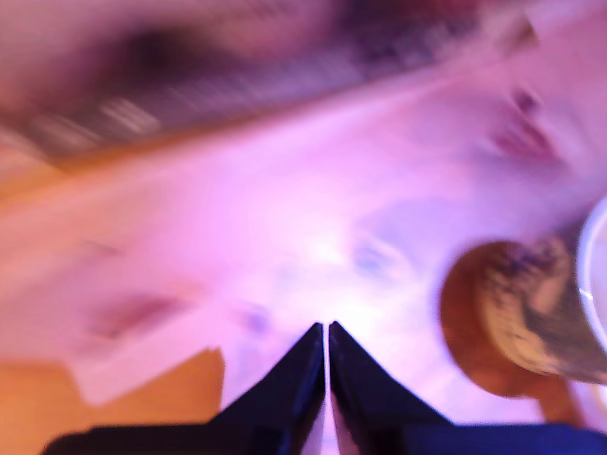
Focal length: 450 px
(1) Give me the range from the camera to point (337, 207). Answer in a sentence.
Solution: I'd estimate 250 millimetres.
(2) How far from point (377, 148) is point (474, 339)? Answer in a sentence.
Solution: It comes to 121 millimetres.
(3) What's the depth of point (377, 148) in this frame? Answer in a sentence.
Solution: I'd estimate 264 millimetres.
(4) I want the one farther from the camera, point (605, 49) or point (175, 176). Answer in a sentence.
Solution: Point (605, 49) is the more distant one.
(5) Along the viewing direction, how far away is point (180, 288)? Tell me briefly.
Solution: Maybe 224 millimetres.
(6) Estimate how far from the lens point (279, 212) is. Tell me briefly.
Solution: 243 millimetres, roughly.
(7) What's the camera's distance to point (474, 339)? Tell me briefly.
Solution: Close to 245 millimetres.
